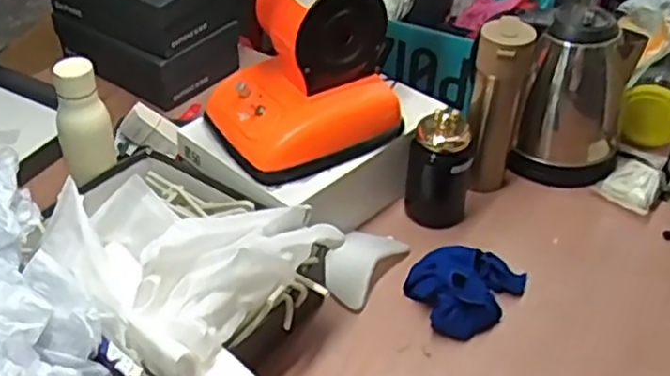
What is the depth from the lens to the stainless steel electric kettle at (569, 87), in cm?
95.6
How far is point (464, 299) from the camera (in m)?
0.821
